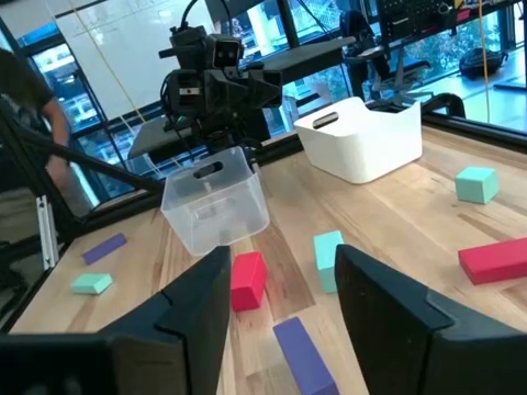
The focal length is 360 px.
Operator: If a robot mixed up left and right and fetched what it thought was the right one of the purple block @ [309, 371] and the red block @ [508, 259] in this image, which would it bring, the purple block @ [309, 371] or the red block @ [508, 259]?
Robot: The purple block
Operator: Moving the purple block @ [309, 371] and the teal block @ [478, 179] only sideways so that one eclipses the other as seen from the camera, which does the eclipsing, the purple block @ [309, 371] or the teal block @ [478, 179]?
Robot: The purple block
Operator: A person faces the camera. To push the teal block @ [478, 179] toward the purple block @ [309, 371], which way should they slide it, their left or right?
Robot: Right
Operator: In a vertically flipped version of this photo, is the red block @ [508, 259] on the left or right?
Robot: Right
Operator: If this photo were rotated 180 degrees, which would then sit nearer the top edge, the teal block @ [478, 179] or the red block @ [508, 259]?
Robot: The red block
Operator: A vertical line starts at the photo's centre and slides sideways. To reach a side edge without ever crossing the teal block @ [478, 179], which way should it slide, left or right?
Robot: Left
